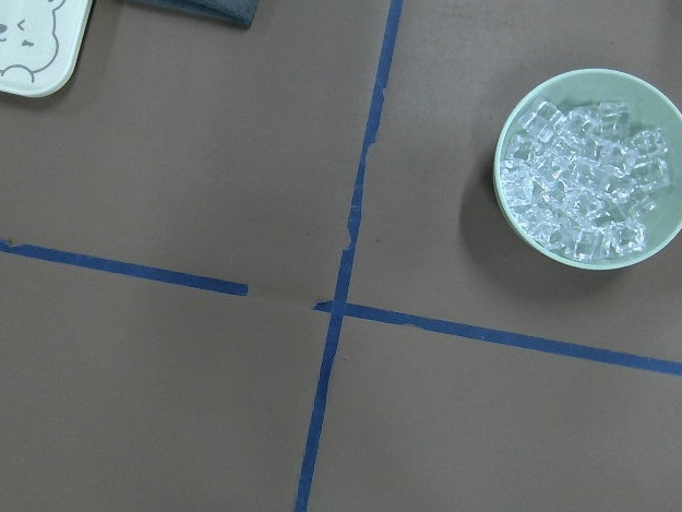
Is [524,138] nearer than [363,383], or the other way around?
[524,138]

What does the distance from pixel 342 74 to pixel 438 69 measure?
76mm

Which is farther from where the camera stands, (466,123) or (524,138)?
(466,123)

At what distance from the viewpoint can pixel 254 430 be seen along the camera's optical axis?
39.0 cm

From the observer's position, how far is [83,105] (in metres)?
0.407

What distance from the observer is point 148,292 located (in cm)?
39.8

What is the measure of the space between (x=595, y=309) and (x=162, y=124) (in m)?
0.369

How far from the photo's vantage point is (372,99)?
0.399 m

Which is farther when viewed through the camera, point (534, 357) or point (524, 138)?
point (534, 357)

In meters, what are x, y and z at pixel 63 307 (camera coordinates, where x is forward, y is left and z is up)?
(0.399, 0.218, -0.040)

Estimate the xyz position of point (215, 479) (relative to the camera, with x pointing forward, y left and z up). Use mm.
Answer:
(389, 96, -172)

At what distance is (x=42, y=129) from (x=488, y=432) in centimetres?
42.6

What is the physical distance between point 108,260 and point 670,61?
471 millimetres

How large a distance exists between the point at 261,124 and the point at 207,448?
0.256 meters

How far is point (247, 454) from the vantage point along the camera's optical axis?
15.34 inches

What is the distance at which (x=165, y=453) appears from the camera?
392 millimetres

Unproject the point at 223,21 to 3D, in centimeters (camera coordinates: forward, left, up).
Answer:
(40.7, 9.5, 18.9)

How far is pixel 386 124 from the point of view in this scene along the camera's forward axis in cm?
39.8

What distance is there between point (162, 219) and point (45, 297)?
0.111 metres

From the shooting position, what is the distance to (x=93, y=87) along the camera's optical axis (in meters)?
0.407

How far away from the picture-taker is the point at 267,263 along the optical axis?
1.299ft
